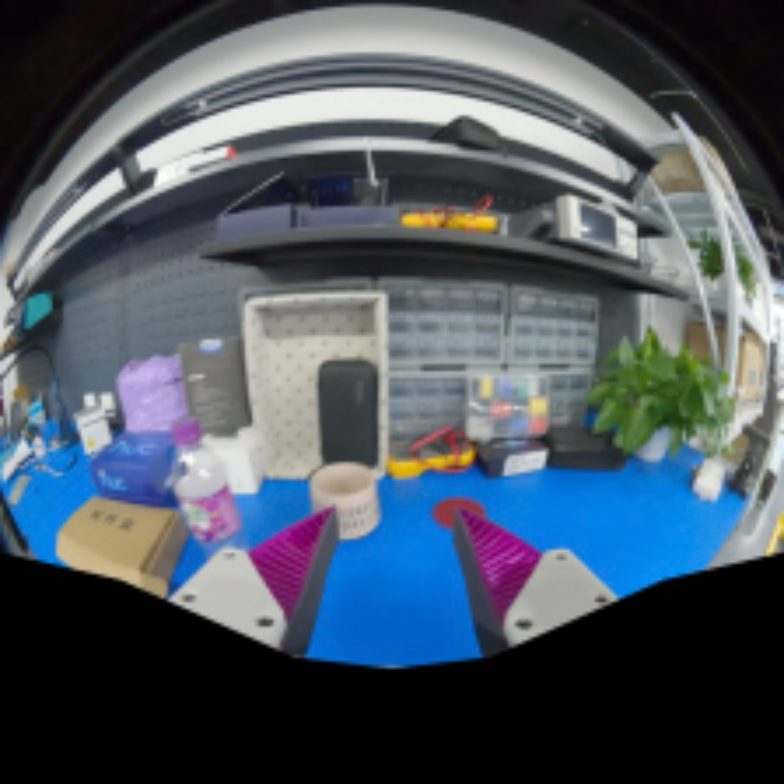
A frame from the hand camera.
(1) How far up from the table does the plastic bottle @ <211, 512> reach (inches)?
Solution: 9.1 inches
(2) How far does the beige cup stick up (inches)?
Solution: 3.5 inches
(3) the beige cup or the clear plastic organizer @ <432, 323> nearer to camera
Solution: the beige cup
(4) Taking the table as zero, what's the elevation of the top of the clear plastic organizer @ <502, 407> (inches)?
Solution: 6.9 inches
